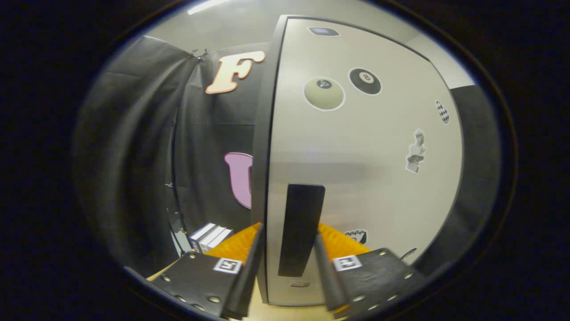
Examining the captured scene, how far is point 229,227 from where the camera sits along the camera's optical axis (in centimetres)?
62.6

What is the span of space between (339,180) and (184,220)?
906 mm

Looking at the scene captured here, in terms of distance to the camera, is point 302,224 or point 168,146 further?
point 168,146

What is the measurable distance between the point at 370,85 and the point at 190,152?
0.738 m

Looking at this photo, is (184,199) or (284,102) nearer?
(284,102)

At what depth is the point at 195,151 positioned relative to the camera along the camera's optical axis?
0.593m

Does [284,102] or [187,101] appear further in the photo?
[187,101]

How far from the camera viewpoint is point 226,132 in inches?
22.64

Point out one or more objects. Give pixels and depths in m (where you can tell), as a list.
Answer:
- cabinet door [364,169]: 0.141 m
- black vertical handle [300,228]: 0.115 m
- pale tabletop [260,308]

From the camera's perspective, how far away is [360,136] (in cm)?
13.7

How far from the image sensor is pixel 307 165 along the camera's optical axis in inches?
5.56

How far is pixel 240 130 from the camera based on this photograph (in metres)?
0.569

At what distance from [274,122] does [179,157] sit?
0.716 m

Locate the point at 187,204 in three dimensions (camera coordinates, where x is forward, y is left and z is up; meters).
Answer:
(0.627, 0.541, -0.234)

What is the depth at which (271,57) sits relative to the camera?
12.8cm

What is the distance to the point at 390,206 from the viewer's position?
143mm

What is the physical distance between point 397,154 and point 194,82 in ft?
3.059

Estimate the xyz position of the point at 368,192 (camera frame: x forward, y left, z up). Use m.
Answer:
(0.142, -0.088, -0.033)
